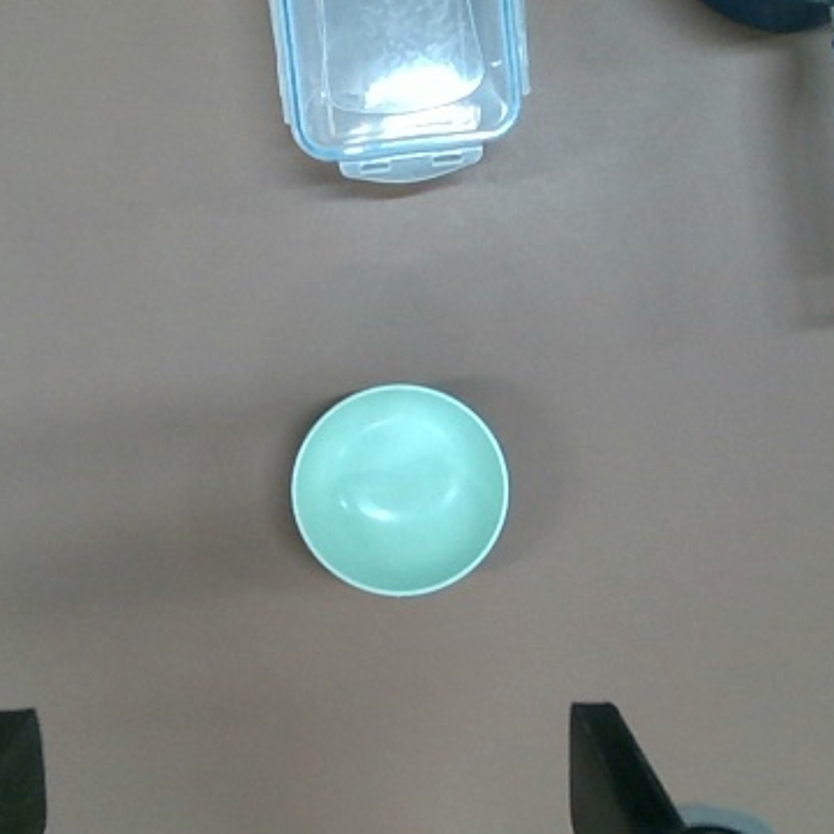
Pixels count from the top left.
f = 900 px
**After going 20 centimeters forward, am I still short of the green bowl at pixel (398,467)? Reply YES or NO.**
YES

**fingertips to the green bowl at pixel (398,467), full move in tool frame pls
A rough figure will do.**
Right 4 centimeters, then down 4 centimeters, then forward 43 centimeters

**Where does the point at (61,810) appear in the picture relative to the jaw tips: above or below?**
Below

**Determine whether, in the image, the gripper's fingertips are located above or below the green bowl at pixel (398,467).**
Below

